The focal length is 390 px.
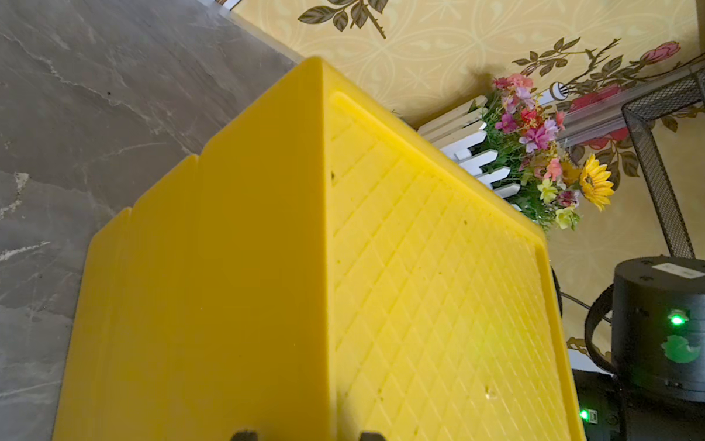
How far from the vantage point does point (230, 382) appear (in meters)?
0.100

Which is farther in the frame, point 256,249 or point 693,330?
point 693,330

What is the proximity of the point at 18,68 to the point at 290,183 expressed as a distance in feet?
0.856

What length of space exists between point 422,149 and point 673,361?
17.9 centimetres

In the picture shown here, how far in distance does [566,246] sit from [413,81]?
1.320 feet

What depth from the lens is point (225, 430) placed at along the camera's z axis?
0.096m

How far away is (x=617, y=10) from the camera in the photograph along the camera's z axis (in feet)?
1.734

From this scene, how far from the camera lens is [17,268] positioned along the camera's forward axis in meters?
0.210

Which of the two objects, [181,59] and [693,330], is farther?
[181,59]

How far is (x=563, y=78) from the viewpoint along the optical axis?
64.4cm

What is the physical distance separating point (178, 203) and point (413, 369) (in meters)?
0.106

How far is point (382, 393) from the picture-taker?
103mm

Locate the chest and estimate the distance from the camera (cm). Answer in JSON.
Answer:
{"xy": [221, 289], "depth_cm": 11.4}

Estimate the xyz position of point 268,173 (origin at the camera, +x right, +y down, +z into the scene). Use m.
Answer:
(-0.025, -0.013, 0.113)

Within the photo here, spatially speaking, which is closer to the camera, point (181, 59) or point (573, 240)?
point (181, 59)

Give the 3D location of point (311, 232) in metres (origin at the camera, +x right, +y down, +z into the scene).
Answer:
(-0.011, 0.003, 0.094)

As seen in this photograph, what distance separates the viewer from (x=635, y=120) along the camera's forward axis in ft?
2.278

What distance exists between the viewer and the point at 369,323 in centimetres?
10.7
